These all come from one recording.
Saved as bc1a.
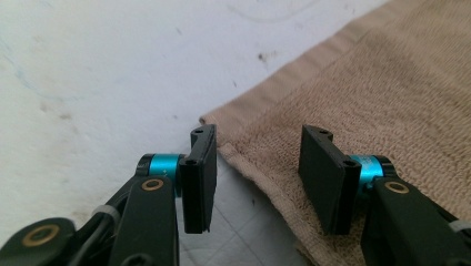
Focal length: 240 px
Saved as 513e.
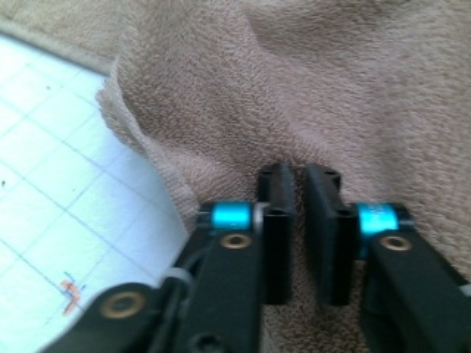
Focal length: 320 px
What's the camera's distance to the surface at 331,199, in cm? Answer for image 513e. ~8.1 cm
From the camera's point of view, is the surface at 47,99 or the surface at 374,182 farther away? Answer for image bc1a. the surface at 47,99
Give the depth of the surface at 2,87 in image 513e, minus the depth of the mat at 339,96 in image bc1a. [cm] 2.8 cm
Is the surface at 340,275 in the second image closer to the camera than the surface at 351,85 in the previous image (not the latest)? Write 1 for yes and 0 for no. 1
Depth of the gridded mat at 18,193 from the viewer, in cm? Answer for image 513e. ~12.8 cm
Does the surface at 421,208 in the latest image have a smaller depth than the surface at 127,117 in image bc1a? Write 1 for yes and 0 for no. 1
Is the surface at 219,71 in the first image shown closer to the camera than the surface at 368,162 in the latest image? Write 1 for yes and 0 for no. 0
